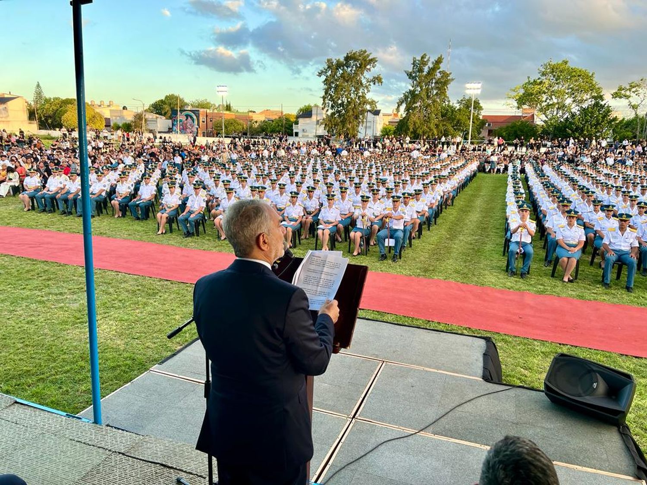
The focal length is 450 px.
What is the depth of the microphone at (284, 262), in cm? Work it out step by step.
Edge pixels: (292, 251), (273, 271)
Real span across the line of sight: about 14.8 cm
Span in pixels = sqrt((292 - 273)^2 + (271 - 251)^2) = 28 px
Depth = focal length * real span / span in pixels = 450 * 14.8 / 28 = 237.9 cm
